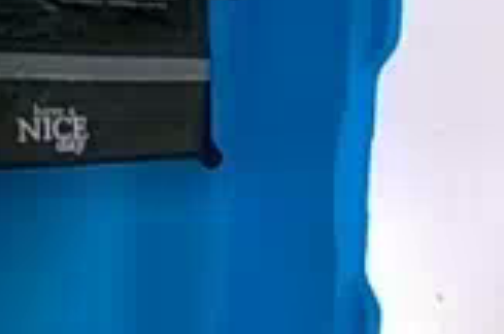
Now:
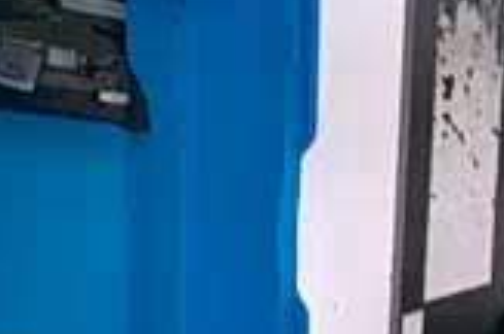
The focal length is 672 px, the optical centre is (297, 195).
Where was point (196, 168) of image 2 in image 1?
[232, 92]
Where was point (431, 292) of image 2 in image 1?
out of view
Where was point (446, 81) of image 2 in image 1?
out of view
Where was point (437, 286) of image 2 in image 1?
out of view
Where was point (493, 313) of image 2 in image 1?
out of view
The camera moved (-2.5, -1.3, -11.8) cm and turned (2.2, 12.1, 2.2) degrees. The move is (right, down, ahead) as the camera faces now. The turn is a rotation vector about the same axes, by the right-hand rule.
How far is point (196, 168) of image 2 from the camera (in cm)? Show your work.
In image 1: (232, 92)
Lens distortion: small
With the camera's turn undone = (232, 92) rotated by (-2.2, -12.1, -2.2) degrees = (81, 120)
Disparity in x = 81 − 196 = -115 px
Pixels from centre = 81 − 297 = -216 px
Depth = (focal length × move right − pixels from centre × move ahead) ÷ disparity = (672 × (-2.5) − (-216) × (-11.8)) ÷ (-115) = (-1680 − 2548.8) ÷ (-115) = -4228.8 ÷ (-115) = 36.8 cm
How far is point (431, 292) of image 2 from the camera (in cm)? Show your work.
In image 1: out of view, so can't triangulate
Depth by eye ≈ 200.6 cm
